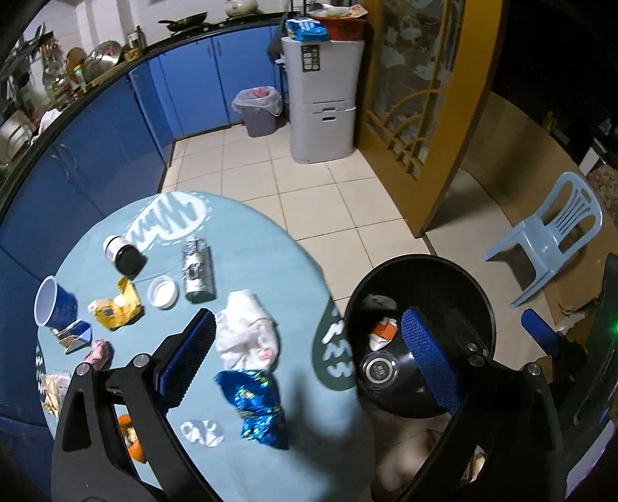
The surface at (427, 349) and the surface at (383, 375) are 434 millimetres apart.
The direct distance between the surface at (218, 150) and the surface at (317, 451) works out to 1610 millimetres.
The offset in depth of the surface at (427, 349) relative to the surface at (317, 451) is -86 millimetres.
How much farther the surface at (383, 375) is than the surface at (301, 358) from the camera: 214 millimetres.
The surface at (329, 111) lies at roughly 1036 millimetres from the camera.
